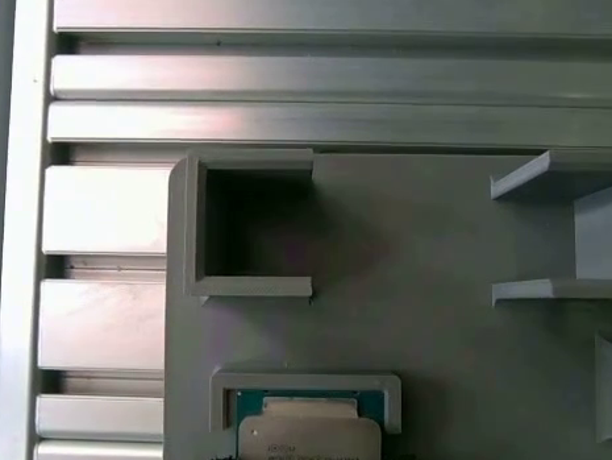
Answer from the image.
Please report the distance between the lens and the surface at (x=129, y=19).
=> ~18.8 centimeters
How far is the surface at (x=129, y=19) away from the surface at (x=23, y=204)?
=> ~7.6 centimeters
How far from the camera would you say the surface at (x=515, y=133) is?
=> ~18.6 centimeters
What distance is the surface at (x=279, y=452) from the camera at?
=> ~14.9 centimeters
